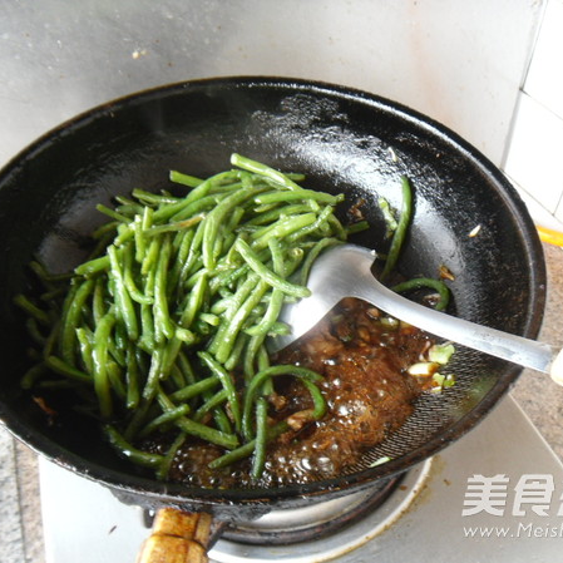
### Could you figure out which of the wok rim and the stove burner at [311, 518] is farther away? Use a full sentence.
Of the wok rim and the stove burner at [311, 518], the one with the larger depth is the stove burner.

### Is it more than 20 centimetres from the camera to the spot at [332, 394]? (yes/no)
Yes.

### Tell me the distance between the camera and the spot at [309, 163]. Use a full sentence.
Relative to the camera, the spot at [309, 163] sits at a depth of 62.1 centimetres.

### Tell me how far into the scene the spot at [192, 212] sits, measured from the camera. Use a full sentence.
Looking through the camera, the spot at [192, 212] is about 58.6 centimetres away.

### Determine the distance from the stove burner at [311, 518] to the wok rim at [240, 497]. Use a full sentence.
distance from the stove burner at [311, 518] to the wok rim at [240, 497] is roughly 10.9 centimetres

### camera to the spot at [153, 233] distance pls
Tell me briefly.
The spot at [153, 233] is at a depth of 56.3 centimetres.

